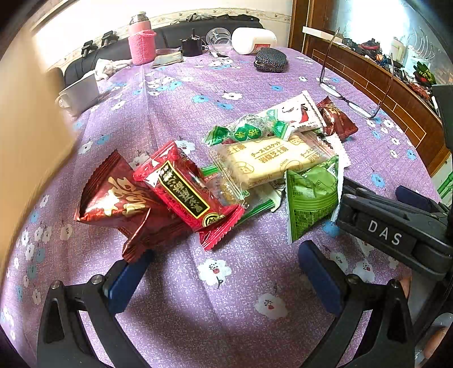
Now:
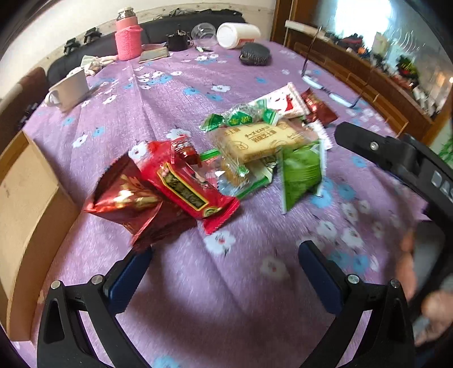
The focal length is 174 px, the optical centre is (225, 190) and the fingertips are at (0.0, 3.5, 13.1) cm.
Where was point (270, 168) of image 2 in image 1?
[278, 191]
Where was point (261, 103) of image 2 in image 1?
[271, 114]
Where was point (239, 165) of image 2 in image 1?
[242, 191]
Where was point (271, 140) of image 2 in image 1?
[282, 159]
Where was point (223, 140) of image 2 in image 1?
[225, 161]
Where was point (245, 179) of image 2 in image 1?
[244, 202]
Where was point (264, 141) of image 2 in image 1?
[273, 161]
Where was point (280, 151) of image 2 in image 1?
[289, 177]
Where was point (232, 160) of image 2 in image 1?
[234, 186]
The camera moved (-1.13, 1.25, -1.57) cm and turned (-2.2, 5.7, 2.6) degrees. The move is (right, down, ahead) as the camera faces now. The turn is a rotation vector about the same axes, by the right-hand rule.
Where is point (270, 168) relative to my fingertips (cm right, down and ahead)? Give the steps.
In image 1: (278, 191)
Lens distortion: small
Corrected for the turn = (278, 191) rotated by (2.2, -5.7, -2.6) degrees = (259, 182)
Shift in y = 182 - 168 = 14 px
Pixels from centre = 182 - 190 = -8 px
Depth = (focal length * move down - pixels from centre * move ahead) / shift = (174 * 1.25 - (-8) * (-1.57)) / 14 = (217.5 - 12.56) / 14 = 204.94 / 14 = 14.6 cm
Right of the camera = (x - centre x) * depth / focal length = (270 - 225) * 14.6 / 174 = 3.8 cm
Down from the camera = (y - centre y) * depth / focal length = (168 - 190) * 14.6 / 174 = -1.8 cm
Offset = (right, down, depth) - fingertips = (3.8, -1.8, 14.6) - (0.0, 3.5, 13.1) = (3.8, -5.3, 1.5) cm
Between the fingers? no
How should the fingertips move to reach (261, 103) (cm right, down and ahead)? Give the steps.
In image 1: (271, 114)
Lens distortion: large, but it mostly cancels out here
Corrected for the turn = (271, 114) rotated by (2.2, -5.7, -2.6) degrees = (250, 106)
Shift in x = 250 - 261 = -11 px
Pixels from centre = 250 - 225 = 25 px
Depth = (focal length * move right - pixels from centre * move ahead) / shift = (174 * (-1.13) - 25 * (-1.57)) / (-11) = (-196.62 - (-39.25)) / (-11) = -157.37 / (-11) = 14.3 cm
Right of the camera ~ 3.3 cm
Down from the camera ~ -7.9 cm
Offset = (right, down, depth) - fingertips = (3.3, -7.9, 14.3) - (0.0, 3.5, 13.1) = (3.3, -11.4, 1.2) cm
Between the fingers? no
